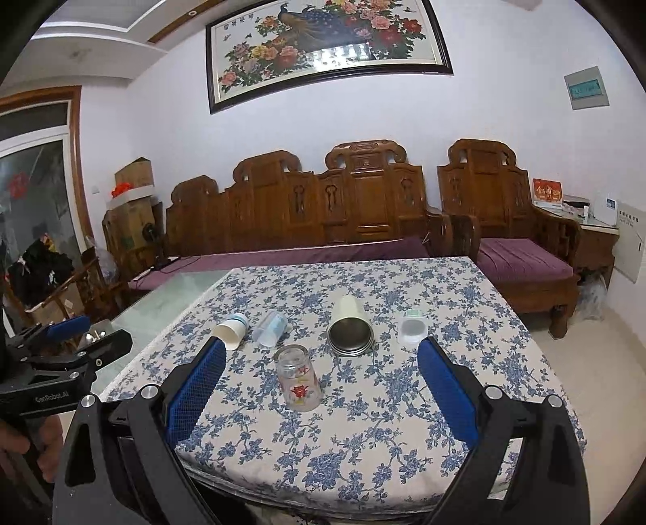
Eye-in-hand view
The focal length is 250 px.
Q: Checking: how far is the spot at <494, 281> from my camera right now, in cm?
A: Maybe 87.6 cm.
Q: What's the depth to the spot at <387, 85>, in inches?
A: Roughly 49.4 in.
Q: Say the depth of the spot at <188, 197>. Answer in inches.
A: About 71.9 in from the camera.
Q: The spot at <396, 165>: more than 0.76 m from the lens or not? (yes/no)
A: Yes.
